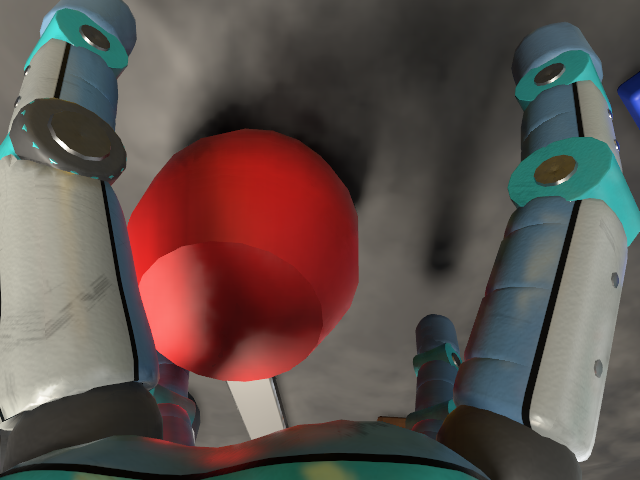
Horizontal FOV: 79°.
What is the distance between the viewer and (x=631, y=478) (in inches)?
12.45

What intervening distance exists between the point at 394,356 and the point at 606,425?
16.6 cm

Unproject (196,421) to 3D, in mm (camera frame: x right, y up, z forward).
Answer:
(-82, -120, 260)

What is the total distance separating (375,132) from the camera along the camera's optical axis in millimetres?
134

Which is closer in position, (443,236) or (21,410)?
(21,410)

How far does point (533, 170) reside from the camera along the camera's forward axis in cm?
6.3

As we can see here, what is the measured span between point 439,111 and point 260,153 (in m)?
0.062

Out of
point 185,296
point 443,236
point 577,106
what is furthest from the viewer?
point 443,236

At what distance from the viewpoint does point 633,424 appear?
0.259 m

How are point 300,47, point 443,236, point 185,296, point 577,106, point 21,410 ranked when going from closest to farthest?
point 21,410
point 577,106
point 185,296
point 300,47
point 443,236

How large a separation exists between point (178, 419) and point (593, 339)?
0.099 meters

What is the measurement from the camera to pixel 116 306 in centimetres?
4.9

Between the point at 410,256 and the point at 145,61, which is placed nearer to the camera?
the point at 145,61

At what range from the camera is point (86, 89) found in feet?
0.215

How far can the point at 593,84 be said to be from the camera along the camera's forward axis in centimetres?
7.0

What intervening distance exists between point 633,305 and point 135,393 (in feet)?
0.721

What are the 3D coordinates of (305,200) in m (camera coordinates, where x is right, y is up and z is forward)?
(-0.004, 0.010, 0.101)

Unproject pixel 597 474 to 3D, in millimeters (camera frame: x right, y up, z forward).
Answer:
(222, -188, 313)

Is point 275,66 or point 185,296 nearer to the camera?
point 185,296

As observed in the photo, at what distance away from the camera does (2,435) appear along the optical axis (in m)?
0.201

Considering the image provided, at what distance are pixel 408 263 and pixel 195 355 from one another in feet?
0.332

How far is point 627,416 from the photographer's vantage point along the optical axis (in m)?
0.252

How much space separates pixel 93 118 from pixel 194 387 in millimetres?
219
